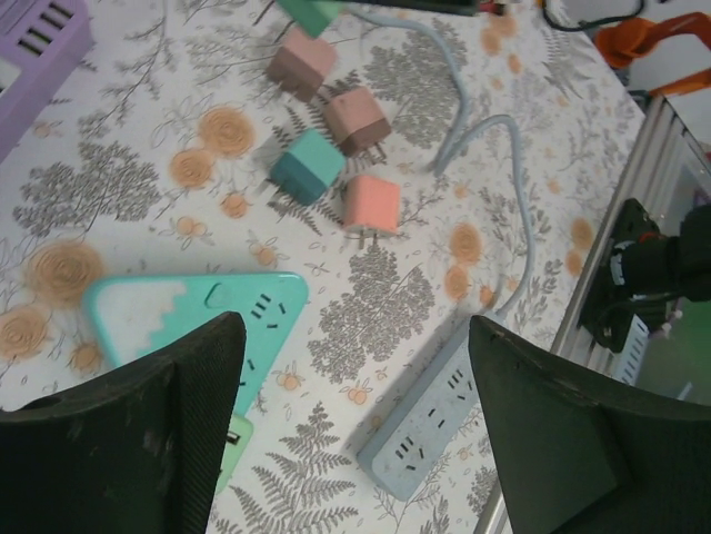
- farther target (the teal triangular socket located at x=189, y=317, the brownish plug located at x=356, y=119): the brownish plug
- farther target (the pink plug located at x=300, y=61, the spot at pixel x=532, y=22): the spot at pixel x=532, y=22
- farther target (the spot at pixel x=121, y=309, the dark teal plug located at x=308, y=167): the dark teal plug located at x=308, y=167
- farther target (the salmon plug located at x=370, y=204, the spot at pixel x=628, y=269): the spot at pixel x=628, y=269
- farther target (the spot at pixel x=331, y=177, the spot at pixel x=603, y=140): the spot at pixel x=603, y=140
